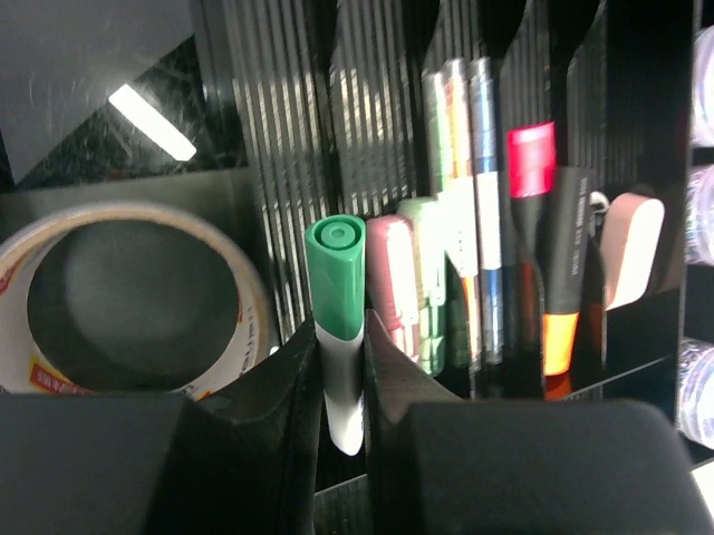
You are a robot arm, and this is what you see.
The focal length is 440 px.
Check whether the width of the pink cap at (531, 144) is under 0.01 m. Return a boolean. false
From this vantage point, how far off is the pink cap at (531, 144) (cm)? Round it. 21 cm
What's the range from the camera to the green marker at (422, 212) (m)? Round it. 0.18 m
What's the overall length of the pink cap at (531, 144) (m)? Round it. 0.03 m
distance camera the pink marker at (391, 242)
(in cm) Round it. 18 cm
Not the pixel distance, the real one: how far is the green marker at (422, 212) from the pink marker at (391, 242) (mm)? 20 mm
